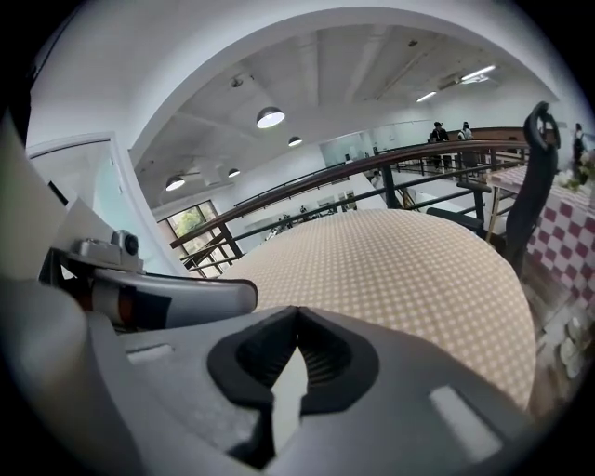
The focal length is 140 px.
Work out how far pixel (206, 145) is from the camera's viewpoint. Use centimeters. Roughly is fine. about 406 centimeters
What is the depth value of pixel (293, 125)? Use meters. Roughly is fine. about 5.58 meters
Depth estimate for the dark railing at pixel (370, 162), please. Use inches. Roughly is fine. about 31 inches
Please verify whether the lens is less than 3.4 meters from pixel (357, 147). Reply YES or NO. NO
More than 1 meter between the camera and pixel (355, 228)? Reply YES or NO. NO
